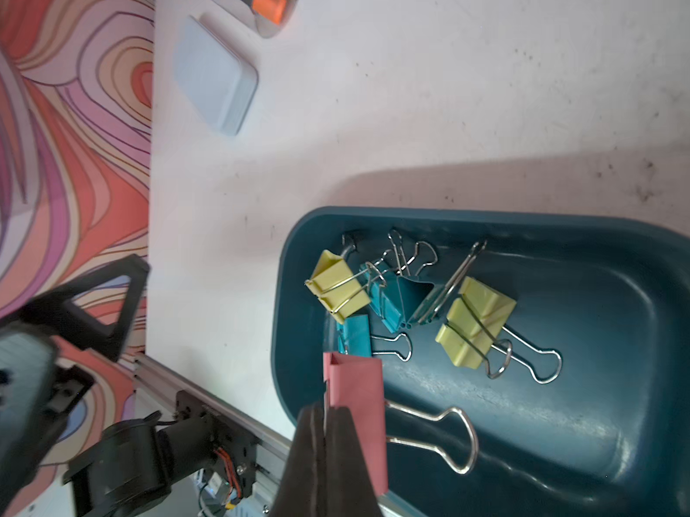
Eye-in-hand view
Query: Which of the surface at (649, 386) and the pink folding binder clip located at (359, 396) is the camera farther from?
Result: The surface at (649, 386)
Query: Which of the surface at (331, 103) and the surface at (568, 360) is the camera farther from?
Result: The surface at (331, 103)
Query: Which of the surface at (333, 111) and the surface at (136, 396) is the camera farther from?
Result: The surface at (136, 396)
